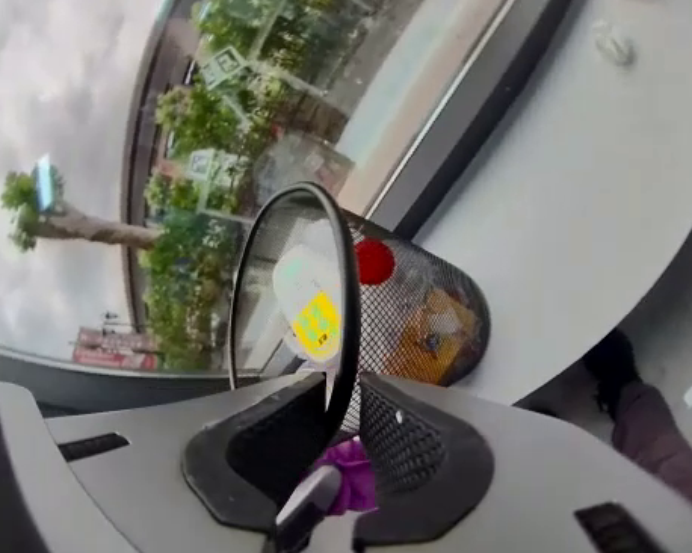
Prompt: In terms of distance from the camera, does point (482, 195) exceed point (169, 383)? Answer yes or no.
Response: No

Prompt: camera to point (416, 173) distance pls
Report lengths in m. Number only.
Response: 0.325

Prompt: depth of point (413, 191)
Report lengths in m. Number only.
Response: 0.327

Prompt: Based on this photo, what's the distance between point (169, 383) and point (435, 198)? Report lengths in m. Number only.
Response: 0.796

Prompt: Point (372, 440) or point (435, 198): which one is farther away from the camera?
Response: point (435, 198)

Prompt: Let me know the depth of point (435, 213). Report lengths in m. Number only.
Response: 0.342

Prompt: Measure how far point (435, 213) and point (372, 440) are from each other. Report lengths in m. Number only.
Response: 0.331

